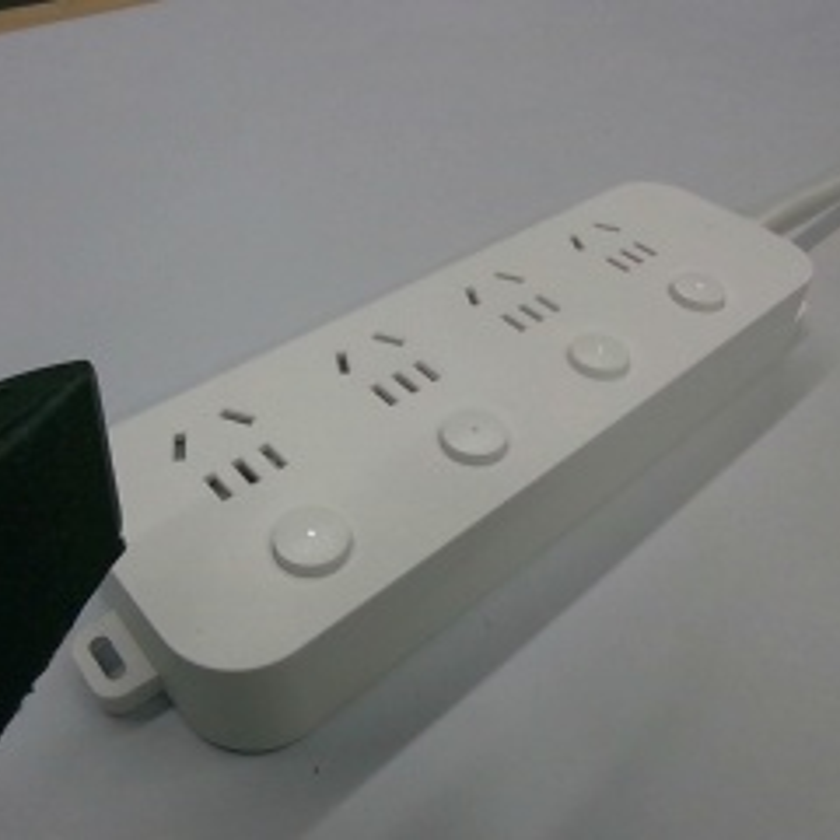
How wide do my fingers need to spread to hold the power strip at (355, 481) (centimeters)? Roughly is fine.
7 cm

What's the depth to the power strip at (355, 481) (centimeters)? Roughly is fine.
15 cm

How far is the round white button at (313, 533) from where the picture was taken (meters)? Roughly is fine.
0.14 m

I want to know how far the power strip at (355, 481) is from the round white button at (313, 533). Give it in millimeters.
16 mm

